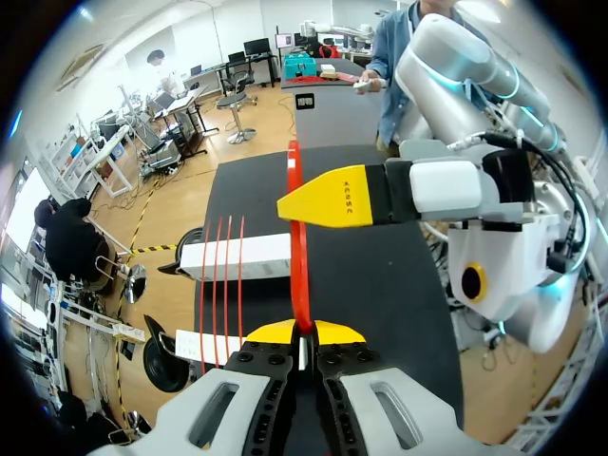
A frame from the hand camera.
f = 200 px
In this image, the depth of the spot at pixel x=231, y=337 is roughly 33.2 cm.
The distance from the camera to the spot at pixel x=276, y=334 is 8.5 cm.
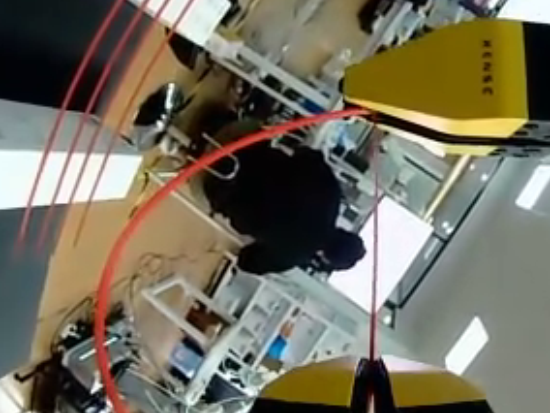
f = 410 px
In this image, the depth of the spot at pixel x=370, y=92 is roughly 10.1 cm.
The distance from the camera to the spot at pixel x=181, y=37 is 82.7 cm.
